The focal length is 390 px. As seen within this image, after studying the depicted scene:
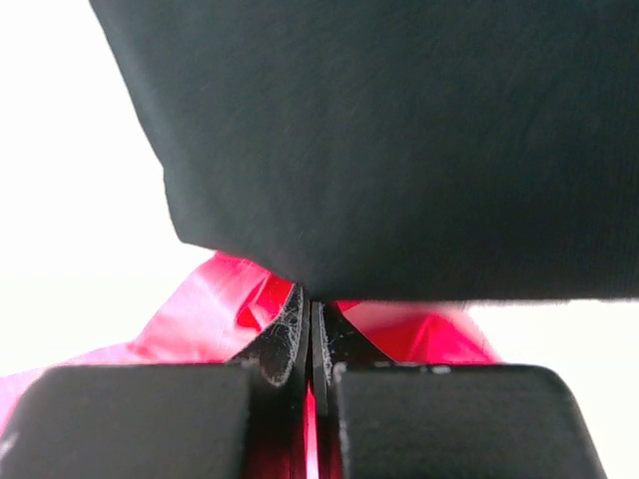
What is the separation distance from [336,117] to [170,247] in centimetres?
14.6

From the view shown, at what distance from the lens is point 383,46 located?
13.3cm

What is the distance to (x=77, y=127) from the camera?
269 mm

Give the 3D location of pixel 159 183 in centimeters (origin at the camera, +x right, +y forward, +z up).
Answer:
(-9.7, 23.7, 3.5)

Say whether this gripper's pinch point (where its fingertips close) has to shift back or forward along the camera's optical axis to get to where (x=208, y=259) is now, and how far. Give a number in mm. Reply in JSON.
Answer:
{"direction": "forward", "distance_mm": 73}

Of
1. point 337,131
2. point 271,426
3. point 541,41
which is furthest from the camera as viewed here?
point 337,131

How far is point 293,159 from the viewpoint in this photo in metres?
0.15

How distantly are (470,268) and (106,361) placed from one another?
0.27 m

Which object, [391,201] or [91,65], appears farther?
[91,65]

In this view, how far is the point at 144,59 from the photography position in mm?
174

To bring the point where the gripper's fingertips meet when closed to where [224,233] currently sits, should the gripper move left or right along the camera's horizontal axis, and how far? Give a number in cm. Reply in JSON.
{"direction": "left", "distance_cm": 4.1}

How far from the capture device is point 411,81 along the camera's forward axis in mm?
132

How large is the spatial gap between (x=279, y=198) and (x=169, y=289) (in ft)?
0.41

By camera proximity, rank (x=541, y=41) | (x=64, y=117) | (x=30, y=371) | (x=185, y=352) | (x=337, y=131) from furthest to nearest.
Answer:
(x=30, y=371)
(x=64, y=117)
(x=185, y=352)
(x=337, y=131)
(x=541, y=41)

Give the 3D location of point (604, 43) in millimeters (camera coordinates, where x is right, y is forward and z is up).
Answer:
(82, 110, 56)

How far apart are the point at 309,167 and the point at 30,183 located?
27.6cm

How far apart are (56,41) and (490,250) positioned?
31.0 cm

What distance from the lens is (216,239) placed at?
0.18 meters

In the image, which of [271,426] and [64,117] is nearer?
[271,426]

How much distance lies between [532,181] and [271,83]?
102 mm

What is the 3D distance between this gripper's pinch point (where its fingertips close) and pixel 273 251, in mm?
31

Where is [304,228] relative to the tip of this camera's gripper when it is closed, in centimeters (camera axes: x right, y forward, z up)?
(-0.4, 1.0, 2.6)

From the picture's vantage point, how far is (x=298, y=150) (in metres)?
0.15

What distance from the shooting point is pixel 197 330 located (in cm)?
22.7

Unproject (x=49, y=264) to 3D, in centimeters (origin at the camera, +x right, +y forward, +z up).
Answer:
(-21.8, 31.3, -2.0)

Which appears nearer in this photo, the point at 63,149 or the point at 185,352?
the point at 185,352

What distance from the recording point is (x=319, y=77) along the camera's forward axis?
144mm
